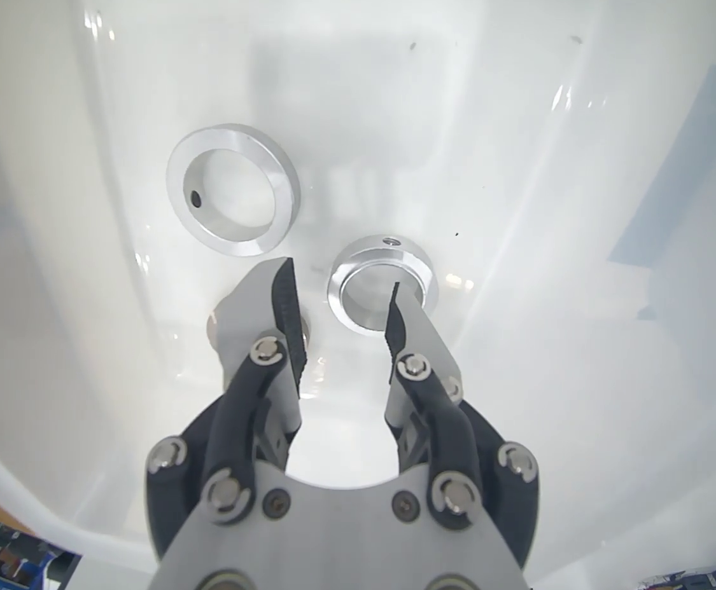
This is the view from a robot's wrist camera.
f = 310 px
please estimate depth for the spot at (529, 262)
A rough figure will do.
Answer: It's roughly 0.14m from the lens.
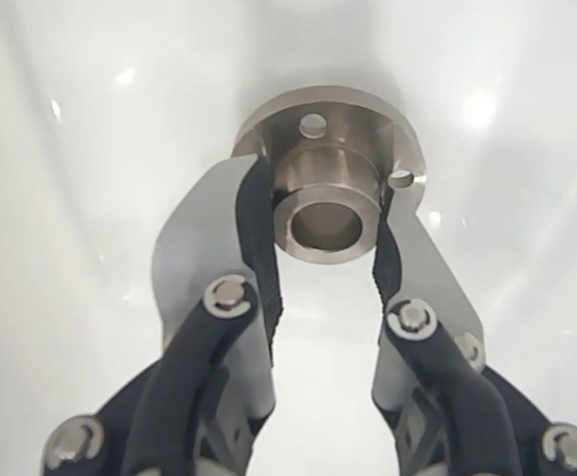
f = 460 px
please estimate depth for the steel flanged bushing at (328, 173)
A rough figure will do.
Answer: It's roughly 0.13m from the lens.
